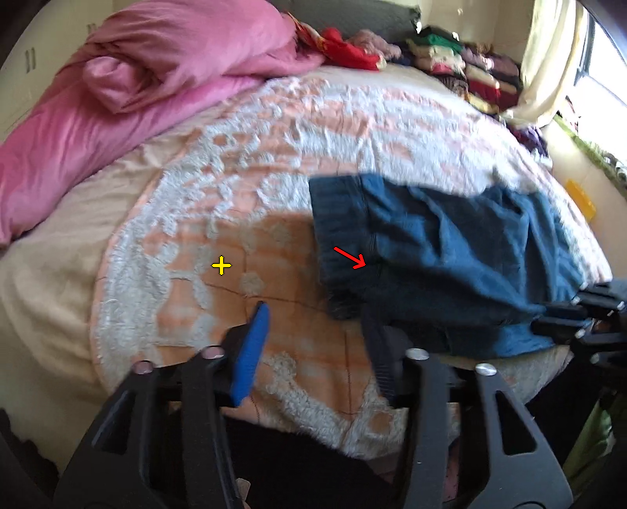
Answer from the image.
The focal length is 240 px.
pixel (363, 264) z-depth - 14.5 centimetres
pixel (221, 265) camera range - 18.4 centimetres
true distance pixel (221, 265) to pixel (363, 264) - 11.1 centimetres
